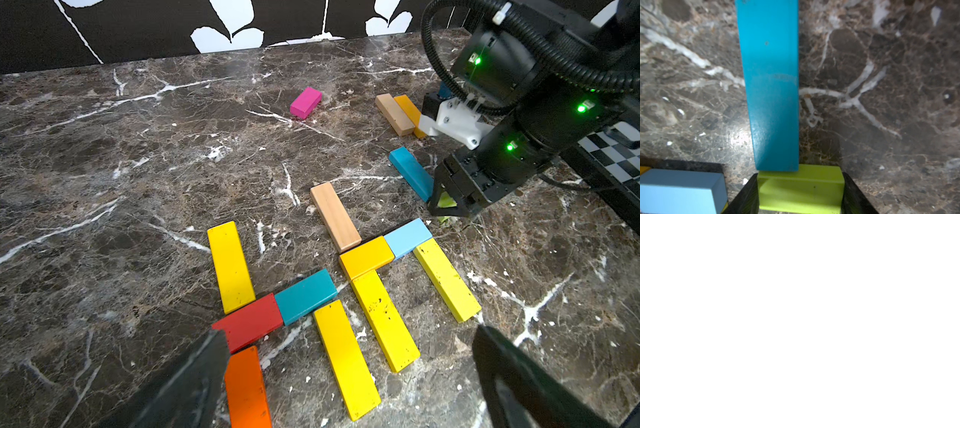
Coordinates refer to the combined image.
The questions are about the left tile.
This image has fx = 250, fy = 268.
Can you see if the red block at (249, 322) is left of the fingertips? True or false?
true
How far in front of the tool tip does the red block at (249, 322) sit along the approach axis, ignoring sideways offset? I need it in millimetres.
102
